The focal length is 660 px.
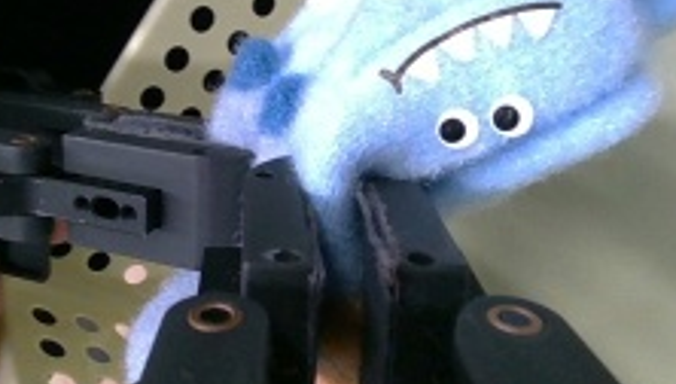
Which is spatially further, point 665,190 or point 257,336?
point 665,190

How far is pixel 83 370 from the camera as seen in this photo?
20.3 cm

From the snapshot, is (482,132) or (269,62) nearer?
(482,132)

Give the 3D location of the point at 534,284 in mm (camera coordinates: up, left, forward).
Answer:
(-25, -52, 188)

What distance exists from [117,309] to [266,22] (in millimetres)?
118

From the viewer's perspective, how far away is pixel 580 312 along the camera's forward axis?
0.18m

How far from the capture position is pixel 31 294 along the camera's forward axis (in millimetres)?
217

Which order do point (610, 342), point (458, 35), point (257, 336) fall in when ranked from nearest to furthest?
1. point (257, 336)
2. point (458, 35)
3. point (610, 342)

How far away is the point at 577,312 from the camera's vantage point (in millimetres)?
178

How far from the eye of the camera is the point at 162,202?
12.6 centimetres

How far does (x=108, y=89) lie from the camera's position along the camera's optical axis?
210mm

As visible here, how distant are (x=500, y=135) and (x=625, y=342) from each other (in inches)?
3.71

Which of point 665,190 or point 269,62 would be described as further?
point 665,190

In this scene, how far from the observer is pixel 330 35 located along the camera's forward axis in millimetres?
112

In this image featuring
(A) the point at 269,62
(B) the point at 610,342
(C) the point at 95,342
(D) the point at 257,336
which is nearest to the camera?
(D) the point at 257,336

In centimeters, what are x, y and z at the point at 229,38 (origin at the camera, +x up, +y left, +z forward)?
(5.4, 3.8, 22.5)

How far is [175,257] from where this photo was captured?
0.13 meters

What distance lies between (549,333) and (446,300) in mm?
11

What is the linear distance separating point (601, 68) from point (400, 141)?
28mm

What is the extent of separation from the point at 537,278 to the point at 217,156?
10.4 cm

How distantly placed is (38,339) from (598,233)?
167 millimetres

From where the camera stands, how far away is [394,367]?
7.7 cm

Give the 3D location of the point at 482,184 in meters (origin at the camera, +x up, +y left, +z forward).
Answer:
(0.001, -0.021, 0.104)
